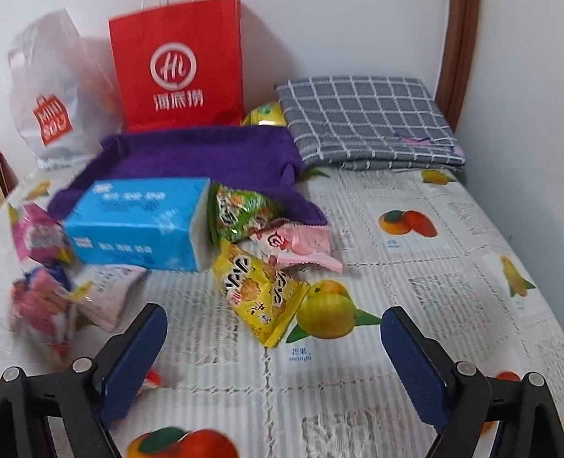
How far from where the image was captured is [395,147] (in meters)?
0.429

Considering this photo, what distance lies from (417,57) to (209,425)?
2.335 ft

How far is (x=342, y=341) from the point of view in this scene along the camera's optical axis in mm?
214

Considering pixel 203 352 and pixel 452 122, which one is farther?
pixel 452 122

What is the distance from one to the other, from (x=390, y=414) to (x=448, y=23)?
711 millimetres

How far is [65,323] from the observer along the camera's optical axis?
175 millimetres

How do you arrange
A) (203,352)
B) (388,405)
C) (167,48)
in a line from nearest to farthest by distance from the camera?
(388,405) < (203,352) < (167,48)

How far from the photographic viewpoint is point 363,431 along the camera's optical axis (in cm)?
15.7

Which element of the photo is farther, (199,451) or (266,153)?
(266,153)

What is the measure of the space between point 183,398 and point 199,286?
0.359 ft

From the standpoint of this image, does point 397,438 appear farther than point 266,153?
No

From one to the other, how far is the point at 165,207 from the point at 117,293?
93 mm

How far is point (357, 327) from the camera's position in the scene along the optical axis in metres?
0.224

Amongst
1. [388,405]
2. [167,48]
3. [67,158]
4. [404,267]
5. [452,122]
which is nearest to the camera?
[388,405]

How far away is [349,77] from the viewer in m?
0.506

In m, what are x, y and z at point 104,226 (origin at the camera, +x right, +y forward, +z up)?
(-0.171, 0.235, 0.003)

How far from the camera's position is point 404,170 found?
43.2 cm

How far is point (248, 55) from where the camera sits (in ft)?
1.594

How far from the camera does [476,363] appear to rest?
18.5cm

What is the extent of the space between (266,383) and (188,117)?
446 mm

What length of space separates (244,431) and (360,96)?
0.555 m

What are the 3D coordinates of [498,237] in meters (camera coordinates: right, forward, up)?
(0.304, 0.311, -0.012)

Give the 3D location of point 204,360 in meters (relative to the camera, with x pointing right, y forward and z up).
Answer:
(-0.059, 0.196, -0.102)
